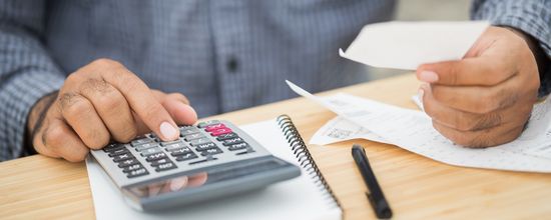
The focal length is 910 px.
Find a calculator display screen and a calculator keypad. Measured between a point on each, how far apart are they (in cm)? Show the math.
Calculator display screen: pixel (203, 177), depth ≈ 71.6 cm
Calculator keypad: pixel (177, 150), depth ≈ 77.8 cm
Offset in the image plane ≈ 3.3 cm
Depth offset = 77.8 − 71.6 = 6.2 cm
Total distance = √(offset in the image plane² + depth offset²) = √(3.3² + 6.2²) = 7.0 cm
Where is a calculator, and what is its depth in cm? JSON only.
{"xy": [191, 166], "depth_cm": 74.1}
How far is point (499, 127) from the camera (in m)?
0.81
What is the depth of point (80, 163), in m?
0.84
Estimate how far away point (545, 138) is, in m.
0.82
